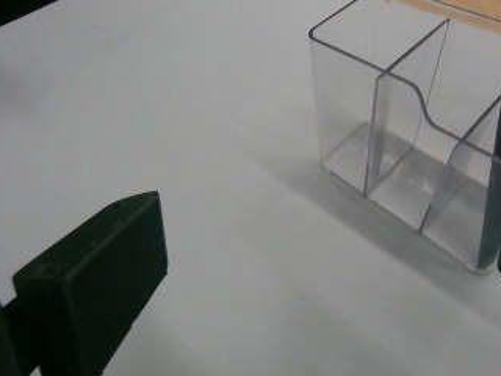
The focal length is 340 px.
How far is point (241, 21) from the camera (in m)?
0.365
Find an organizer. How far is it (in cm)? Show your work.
Position in the image: (410, 66)
Endpoints: (419, 233), (482, 31)
Apparent size = √((482 − 419)² + (233 − 31)²) = 212 px
Real size ≈ 11.0 cm
Distance from the camera = focal length × real size ÷ apparent size = 340 × 11.0 ÷ 212 = 17.6 cm
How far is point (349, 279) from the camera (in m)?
0.196
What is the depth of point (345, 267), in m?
0.200
